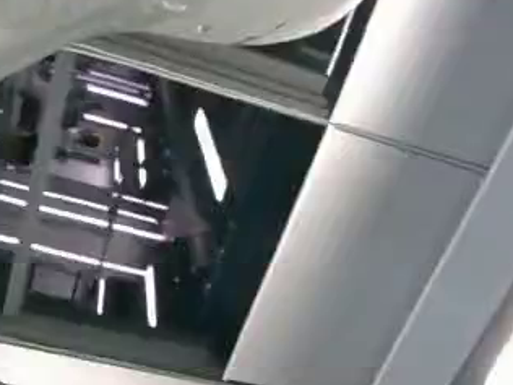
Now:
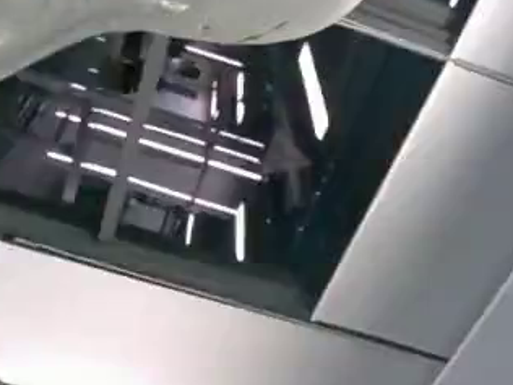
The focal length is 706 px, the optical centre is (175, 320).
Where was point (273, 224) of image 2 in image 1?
[181, 284]
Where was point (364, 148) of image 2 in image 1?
[261, 208]
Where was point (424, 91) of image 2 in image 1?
[310, 154]
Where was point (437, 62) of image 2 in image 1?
[319, 126]
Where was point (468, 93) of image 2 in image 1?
[349, 154]
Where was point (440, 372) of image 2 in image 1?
out of view
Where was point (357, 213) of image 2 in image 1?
[260, 271]
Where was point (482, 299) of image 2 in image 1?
[385, 346]
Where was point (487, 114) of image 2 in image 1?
[369, 173]
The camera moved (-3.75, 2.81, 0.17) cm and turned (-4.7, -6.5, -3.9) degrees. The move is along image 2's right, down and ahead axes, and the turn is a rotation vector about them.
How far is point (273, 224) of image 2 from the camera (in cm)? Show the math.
Match in image 1: (181, 284)
Lens distortion: small
Without the rotation = (181, 284) rotated by (4.7, 6.5, 3.9) degrees = (266, 228)
Parallax in x = 266 - 273 = -7 px, too small to triangulate
Depth ≈ 276.3 cm
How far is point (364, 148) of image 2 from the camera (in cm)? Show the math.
Match in image 1: (261, 208)
Lens distortion: small
Without the rotation = (261, 208) rotated by (4.7, 6.5, 3.9) degrees = (356, 154)
Parallax in x = 356 - 364 = -8 px, too small to triangulate
Depth ≈ 255.4 cm
